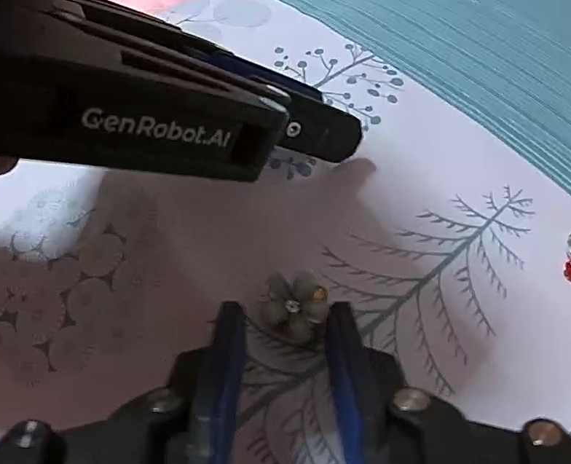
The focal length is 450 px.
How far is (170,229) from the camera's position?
0.523ft

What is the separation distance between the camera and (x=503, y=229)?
0.149 metres

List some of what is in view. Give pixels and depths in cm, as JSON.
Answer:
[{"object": "grey flower brooch", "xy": [296, 304], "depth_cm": 13.4}]

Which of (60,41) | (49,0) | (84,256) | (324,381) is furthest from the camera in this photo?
(84,256)

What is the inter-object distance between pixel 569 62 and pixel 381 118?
13.6 centimetres

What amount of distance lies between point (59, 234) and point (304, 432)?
4.65 inches

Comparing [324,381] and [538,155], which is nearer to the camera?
[324,381]

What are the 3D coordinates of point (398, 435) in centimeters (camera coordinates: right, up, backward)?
(2.1, -3.8, -7.5)

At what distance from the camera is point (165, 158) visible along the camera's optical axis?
86mm

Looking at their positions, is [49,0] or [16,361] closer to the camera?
[49,0]

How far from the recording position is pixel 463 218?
0.153m

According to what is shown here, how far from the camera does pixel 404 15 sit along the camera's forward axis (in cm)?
24.1

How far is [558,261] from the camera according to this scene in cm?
13.9

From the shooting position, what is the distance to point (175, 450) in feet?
0.225

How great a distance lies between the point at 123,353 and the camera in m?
0.132

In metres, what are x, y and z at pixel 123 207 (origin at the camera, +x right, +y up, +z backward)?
(-0.064, 0.009, -0.167)

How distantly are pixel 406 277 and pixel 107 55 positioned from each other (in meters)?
0.110

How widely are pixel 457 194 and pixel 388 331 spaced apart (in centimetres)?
6.2
